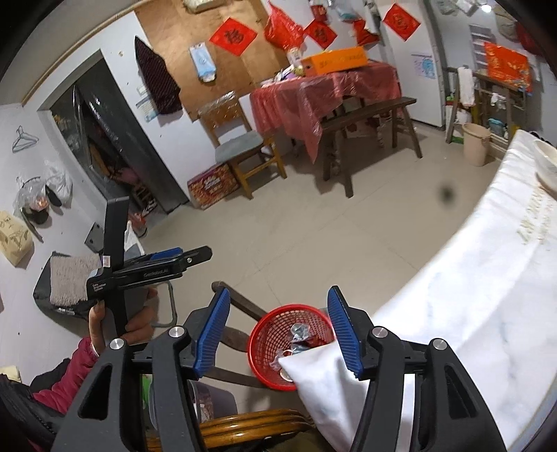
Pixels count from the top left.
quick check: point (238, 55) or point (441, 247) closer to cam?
Point (441, 247), by the look of it.
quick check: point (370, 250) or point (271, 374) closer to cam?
Point (271, 374), by the look of it.
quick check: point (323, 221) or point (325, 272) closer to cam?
Point (325, 272), by the look of it.
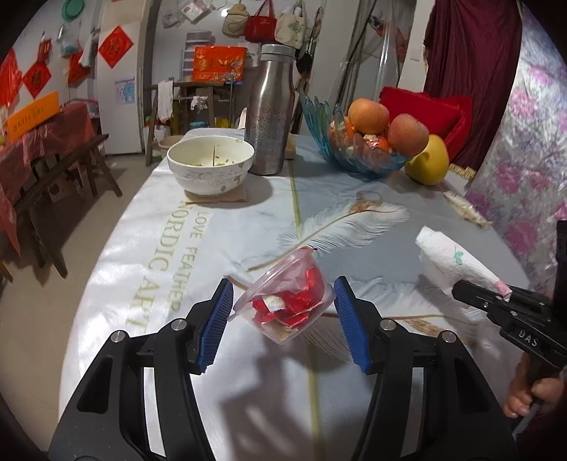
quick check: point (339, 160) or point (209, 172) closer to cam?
Point (209, 172), by the look of it.
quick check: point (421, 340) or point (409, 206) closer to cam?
Point (421, 340), by the look of it.
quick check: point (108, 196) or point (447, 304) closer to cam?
Point (447, 304), by the look of it.
